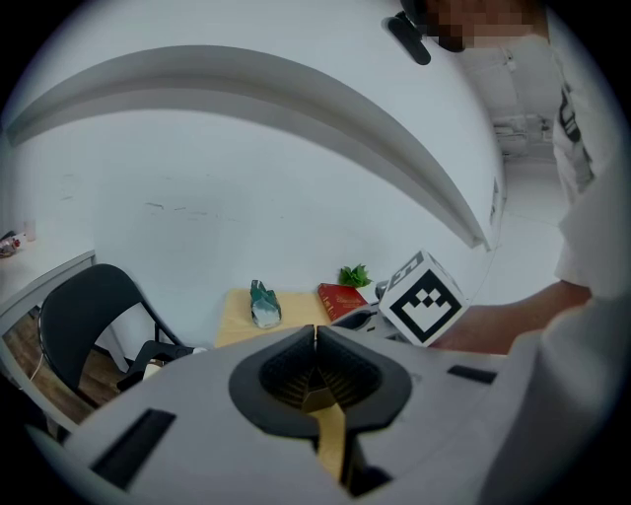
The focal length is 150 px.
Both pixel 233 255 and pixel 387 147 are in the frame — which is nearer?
pixel 233 255

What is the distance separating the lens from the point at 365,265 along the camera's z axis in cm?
73.8

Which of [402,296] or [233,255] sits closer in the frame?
[402,296]

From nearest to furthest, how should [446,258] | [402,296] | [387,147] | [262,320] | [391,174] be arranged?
[402,296] → [262,320] → [387,147] → [391,174] → [446,258]

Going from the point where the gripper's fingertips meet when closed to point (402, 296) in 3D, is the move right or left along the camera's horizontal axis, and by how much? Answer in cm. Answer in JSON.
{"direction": "right", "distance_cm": 7.3}

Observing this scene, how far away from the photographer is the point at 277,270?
1.911 ft

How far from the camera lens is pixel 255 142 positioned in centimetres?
41.9

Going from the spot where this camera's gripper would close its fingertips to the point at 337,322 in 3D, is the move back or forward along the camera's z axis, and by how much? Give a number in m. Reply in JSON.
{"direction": "forward", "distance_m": 0.116}

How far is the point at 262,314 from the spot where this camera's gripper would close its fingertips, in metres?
0.32

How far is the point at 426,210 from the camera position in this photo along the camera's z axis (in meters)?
0.80

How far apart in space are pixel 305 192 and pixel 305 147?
0.17m

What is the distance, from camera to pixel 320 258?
0.64m

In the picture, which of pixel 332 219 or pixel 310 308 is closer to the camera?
pixel 310 308

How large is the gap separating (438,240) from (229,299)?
135.5 cm

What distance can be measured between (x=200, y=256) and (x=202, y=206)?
0.18m

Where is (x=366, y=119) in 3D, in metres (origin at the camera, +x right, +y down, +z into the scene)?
(0.193, -0.511, 0.445)

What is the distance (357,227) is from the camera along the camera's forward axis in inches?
25.73

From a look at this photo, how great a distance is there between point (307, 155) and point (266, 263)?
17.23 inches

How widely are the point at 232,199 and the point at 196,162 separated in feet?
0.60

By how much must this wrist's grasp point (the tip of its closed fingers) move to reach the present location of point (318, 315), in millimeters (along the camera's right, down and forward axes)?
(2, 178, 409)

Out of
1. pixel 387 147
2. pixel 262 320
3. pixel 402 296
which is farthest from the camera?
pixel 387 147

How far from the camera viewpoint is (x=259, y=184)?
469 mm

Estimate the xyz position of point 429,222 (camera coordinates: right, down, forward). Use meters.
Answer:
(0.756, -0.198, 0.846)

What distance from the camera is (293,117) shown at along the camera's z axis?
0.43 m

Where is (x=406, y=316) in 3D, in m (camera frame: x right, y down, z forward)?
(0.084, 0.060, 0.120)

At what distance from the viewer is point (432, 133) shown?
473 millimetres

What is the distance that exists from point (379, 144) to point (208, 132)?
687 millimetres
